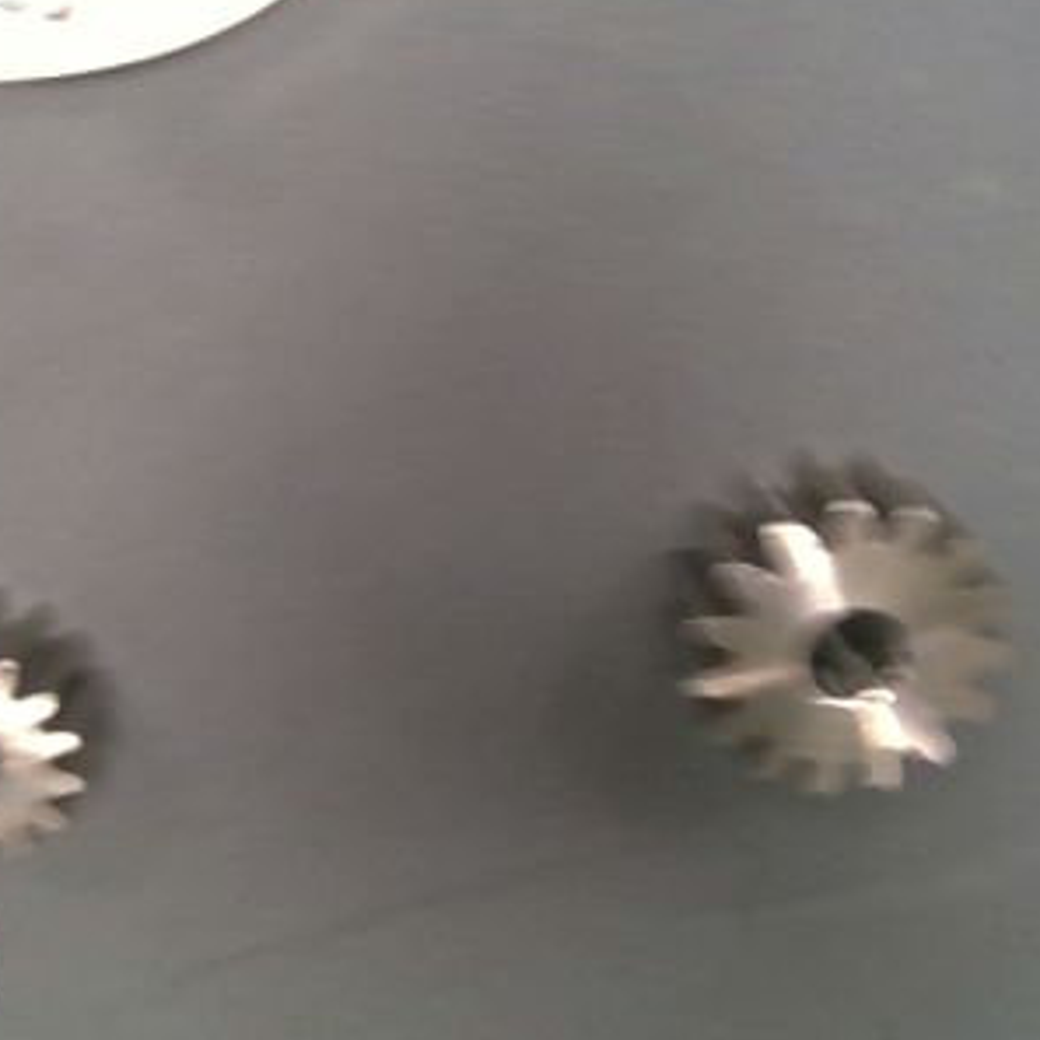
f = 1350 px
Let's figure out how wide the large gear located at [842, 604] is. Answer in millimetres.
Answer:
Approximately 51 millimetres.
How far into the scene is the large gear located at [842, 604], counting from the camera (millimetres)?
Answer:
It's roughly 212 millimetres from the lens.
